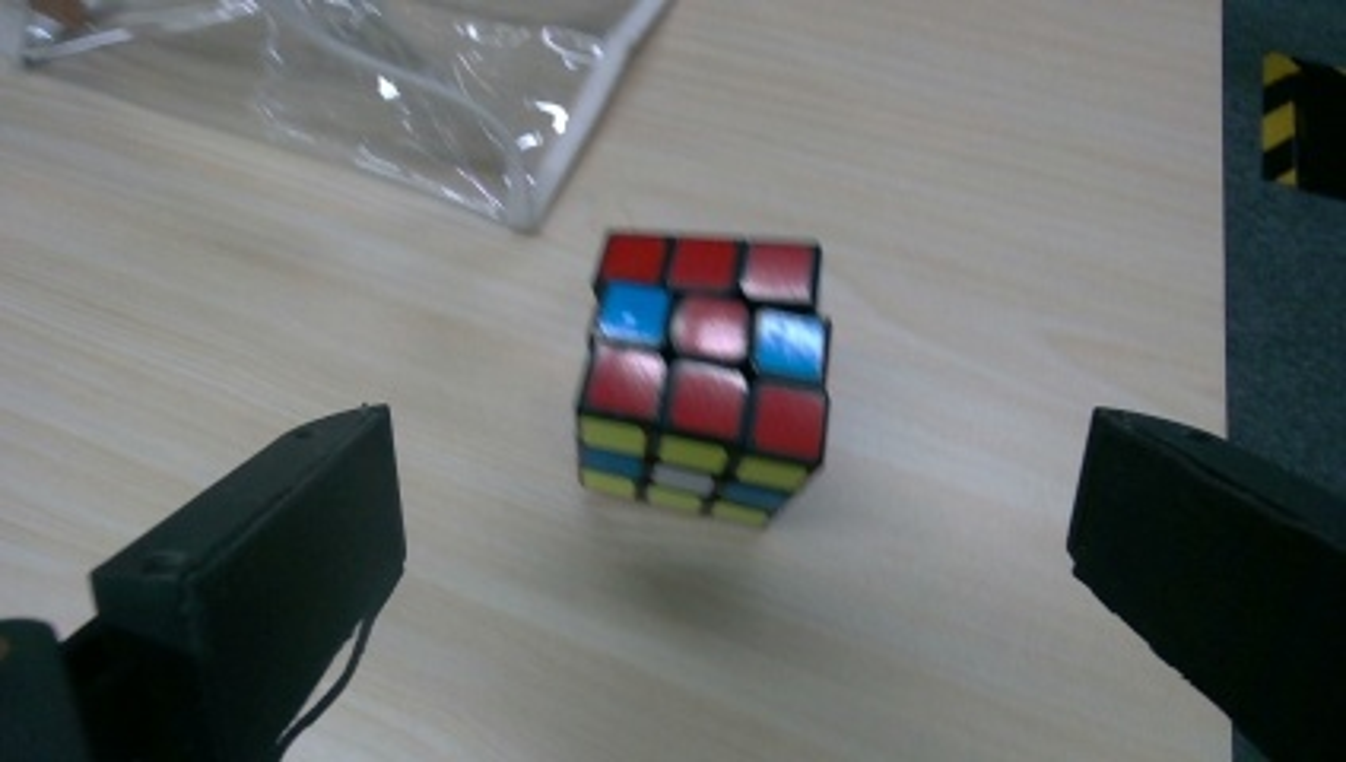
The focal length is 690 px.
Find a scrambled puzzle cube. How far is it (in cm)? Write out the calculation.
Location: (706, 379)
Endpoints: (586, 372), (824, 386)
Span in pixels = √((824 − 586)² + (386 − 372)²) = 238 px
True span ≈ 5.4 cm
Depth = focal length × true span ÷ span in pixels = 690 × 5.4 ÷ 238 = 15.7 cm
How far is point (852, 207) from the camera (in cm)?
26.0
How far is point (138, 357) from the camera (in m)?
0.23
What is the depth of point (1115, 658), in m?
0.18
